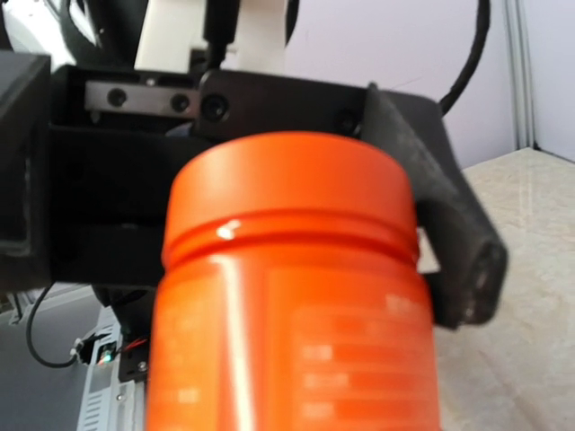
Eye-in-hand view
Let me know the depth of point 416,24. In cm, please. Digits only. 76.3
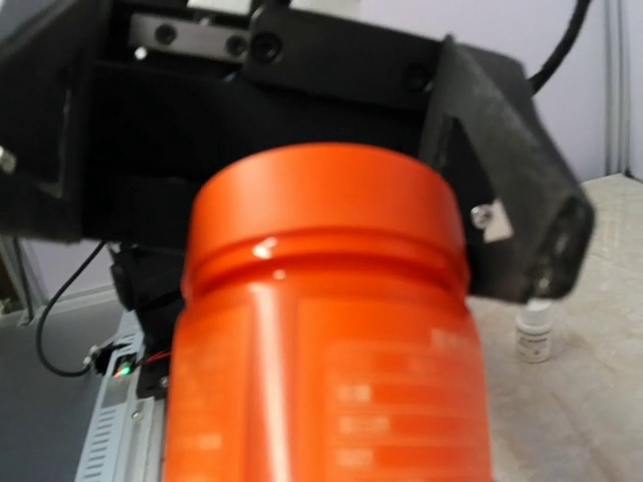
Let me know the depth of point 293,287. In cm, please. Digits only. 6.4
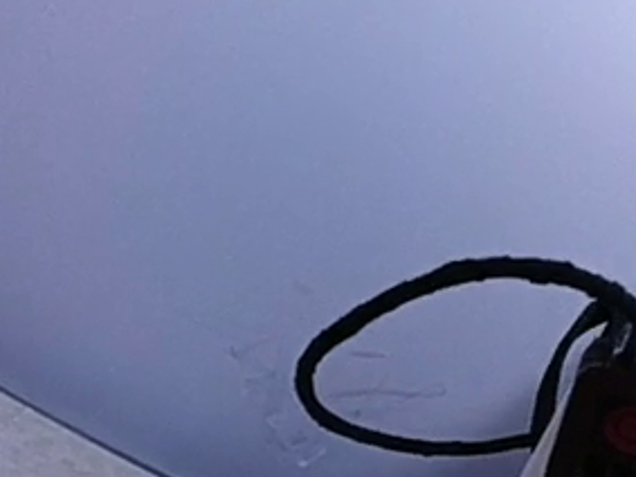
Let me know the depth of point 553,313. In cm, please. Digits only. 63.9
